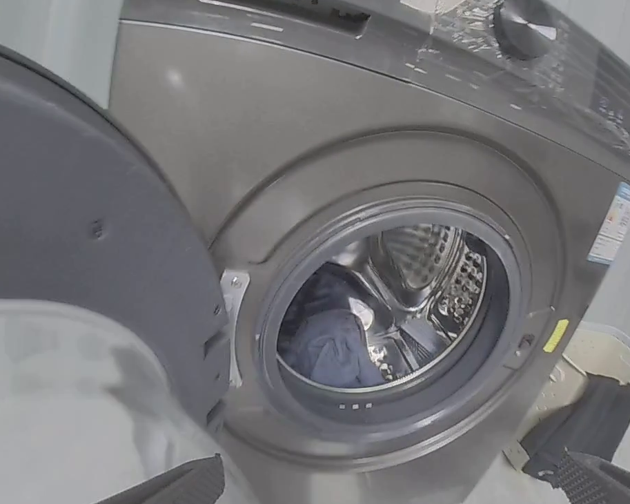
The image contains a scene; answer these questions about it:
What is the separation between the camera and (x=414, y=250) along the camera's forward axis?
687 millimetres

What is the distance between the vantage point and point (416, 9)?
22.4 cm

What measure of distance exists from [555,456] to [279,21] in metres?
0.86

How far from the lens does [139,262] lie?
0.572 feet

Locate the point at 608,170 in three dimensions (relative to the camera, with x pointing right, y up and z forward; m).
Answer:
(0.330, 0.102, 0.318)

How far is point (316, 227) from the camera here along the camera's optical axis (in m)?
0.30

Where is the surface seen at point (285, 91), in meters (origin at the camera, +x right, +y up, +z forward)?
(-0.024, 0.114, 0.247)

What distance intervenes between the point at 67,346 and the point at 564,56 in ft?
1.37

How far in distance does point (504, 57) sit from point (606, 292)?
1486 mm

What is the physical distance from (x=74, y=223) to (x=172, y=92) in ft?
0.47

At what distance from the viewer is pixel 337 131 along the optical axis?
10.50 inches

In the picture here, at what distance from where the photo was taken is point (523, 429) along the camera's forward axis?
2.241 feet

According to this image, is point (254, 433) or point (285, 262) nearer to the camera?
point (285, 262)

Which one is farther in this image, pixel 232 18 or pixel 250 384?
pixel 250 384

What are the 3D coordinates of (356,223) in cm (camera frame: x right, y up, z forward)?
(3.5, 2.5, 30.6)

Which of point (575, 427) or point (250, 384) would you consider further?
point (575, 427)

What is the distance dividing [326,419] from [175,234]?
323 millimetres

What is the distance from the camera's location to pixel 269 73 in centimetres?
24.1

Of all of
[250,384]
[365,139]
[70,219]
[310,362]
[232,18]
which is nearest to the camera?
[70,219]

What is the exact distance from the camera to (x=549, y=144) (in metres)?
0.29

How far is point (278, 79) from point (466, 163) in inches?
7.03

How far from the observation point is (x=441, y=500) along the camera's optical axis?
572mm

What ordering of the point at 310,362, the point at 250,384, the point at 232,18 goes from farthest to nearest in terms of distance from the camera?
the point at 310,362, the point at 250,384, the point at 232,18
